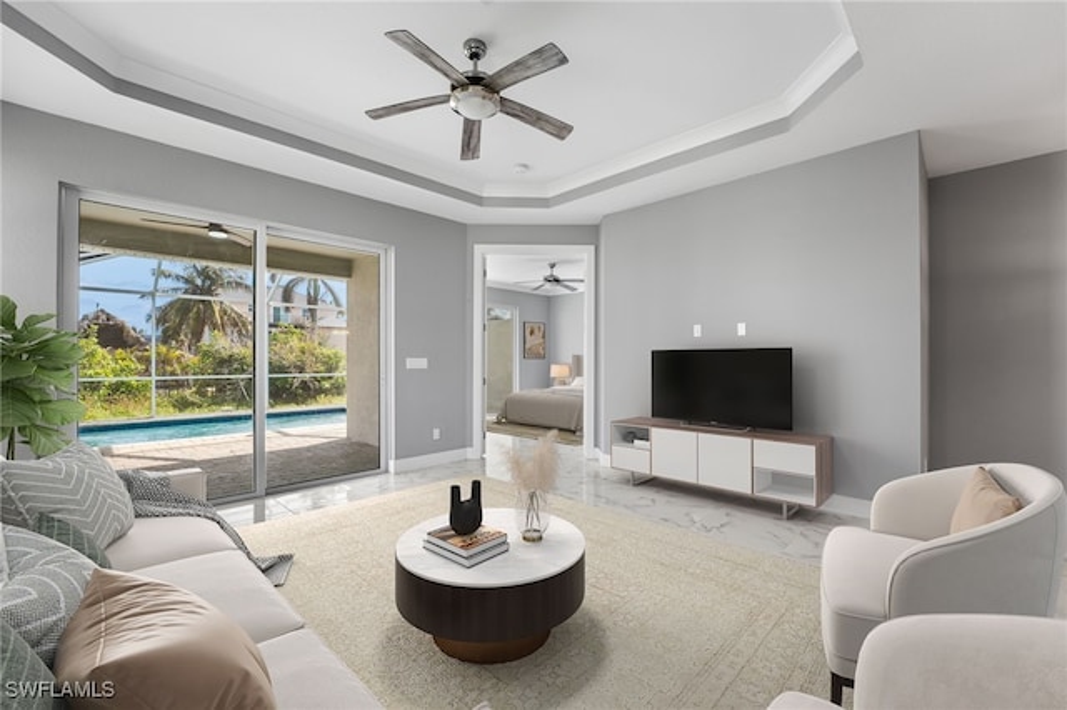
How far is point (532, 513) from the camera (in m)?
2.119
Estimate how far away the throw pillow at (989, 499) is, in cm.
160.7
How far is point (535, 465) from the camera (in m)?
2.023
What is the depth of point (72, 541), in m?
1.456
